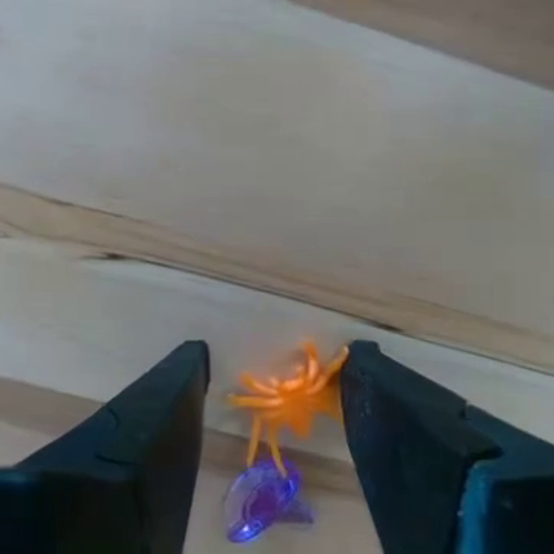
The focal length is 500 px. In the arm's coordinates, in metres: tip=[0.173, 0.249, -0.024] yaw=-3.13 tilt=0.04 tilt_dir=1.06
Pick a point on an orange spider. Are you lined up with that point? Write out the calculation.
Orange spider: at (290, 391)
Where the gripper would land: (276, 363)
Gap right in the image ≈ 0.004 m
Gap up in the image ≈ -0.006 m
Image right, in the arm's axes = (cos(yaw), sin(yaw)) = (cos(-3.13), sin(-3.13)) = (-1.000, -0.012)
Image up, in the arm's axes = (-sin(yaw), cos(yaw)) = (0.012, -1.000)
Move = gap right * image right + gap up * image up = 0.004 * (-1.000, -0.012) + (-0.006) * (0.012, -1.000) = (-0.004, 0.006) m
Target = tip + move = (0.173, 0.249) + (-0.004, 0.006) = (0.169, 0.255) m
Distance to move = sqrt((-0.004)^2 + 0.006^2) = 0.007 m
Lined up (within 0.02 m)? 0.007 < 0.02, so yes
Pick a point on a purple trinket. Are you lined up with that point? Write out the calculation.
Purple trinket: at (263, 500)
Where the gripper would land: (276, 363)
Gap right in the image ≈ -0.001 m
Gap up in the image ≈ -0.038 m
Image right, in the arm's axes = (cos(yaw), sin(yaw)) = (cos(-3.13), sin(-3.13)) = (-1.000, -0.012)
Image up, in the arm's axes = (-sin(yaw), cos(yaw)) = (0.012, -1.000)
Move = gap right * image right + gap up * image up = -0.001 * (-1.000, -0.012) + (-0.038) * (0.012, -1.000) = (0.001, 0.038) m
Target = tip + move = (0.173, 0.249) + (0.001, 0.038) = (0.174, 0.287) m
Distance to move = sqrt(0.001^2 + 0.038^2) = 0.038 m
Lined up (within 0.02 m)? 0.038 >= 0.02, so no
